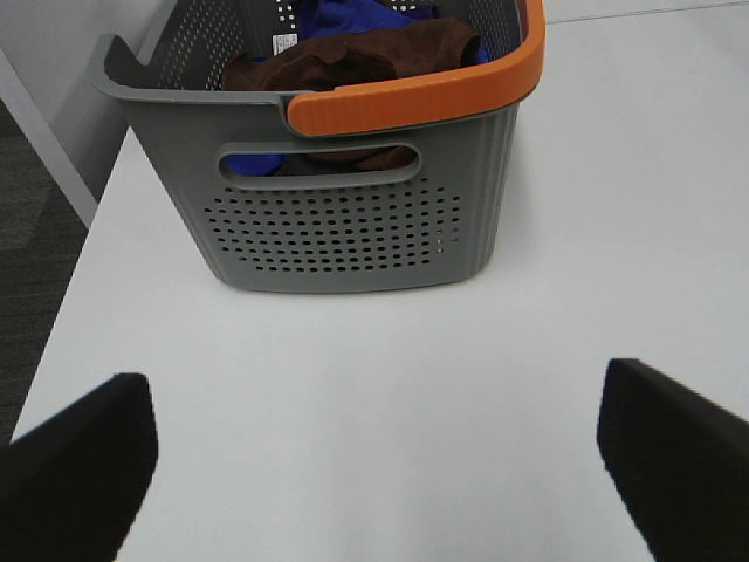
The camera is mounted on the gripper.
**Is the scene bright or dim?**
bright

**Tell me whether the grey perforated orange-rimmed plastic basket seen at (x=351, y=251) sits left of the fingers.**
Yes

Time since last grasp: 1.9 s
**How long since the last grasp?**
1.9 s

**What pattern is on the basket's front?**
rows of small holes

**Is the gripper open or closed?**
open

